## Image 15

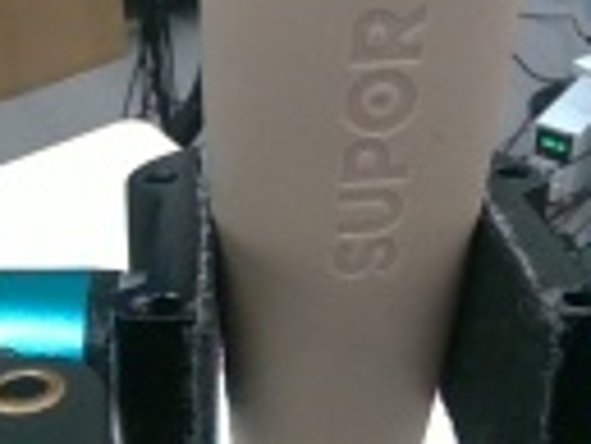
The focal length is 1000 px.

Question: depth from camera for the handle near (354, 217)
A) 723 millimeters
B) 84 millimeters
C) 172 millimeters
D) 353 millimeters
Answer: B

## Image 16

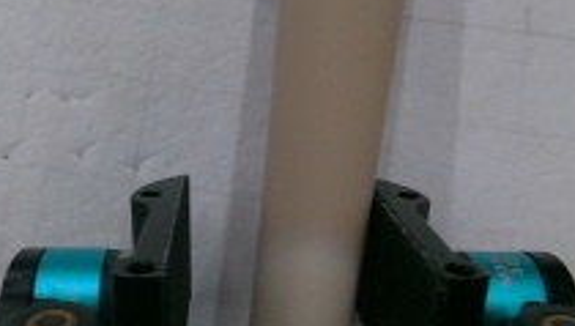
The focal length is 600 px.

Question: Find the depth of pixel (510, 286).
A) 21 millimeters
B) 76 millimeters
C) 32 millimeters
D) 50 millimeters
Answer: B

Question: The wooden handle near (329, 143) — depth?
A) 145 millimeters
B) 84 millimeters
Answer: B

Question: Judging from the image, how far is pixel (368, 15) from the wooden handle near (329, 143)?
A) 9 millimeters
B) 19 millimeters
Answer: B

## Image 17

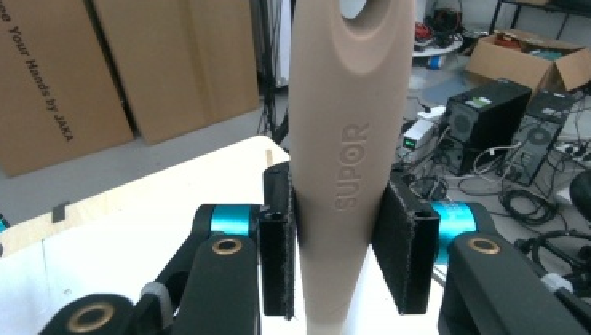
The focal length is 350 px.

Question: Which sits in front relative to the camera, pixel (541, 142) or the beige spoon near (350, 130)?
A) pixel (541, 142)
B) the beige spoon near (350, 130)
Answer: B

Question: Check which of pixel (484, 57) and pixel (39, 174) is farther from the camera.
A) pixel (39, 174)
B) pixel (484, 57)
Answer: B

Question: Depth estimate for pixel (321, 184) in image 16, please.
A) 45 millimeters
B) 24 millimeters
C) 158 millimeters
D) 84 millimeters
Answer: D

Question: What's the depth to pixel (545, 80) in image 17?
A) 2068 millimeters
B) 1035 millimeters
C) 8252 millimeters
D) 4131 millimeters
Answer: A

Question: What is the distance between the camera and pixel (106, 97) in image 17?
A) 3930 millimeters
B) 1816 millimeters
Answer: B

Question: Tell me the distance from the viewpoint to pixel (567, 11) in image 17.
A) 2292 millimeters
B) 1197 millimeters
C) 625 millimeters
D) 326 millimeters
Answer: A

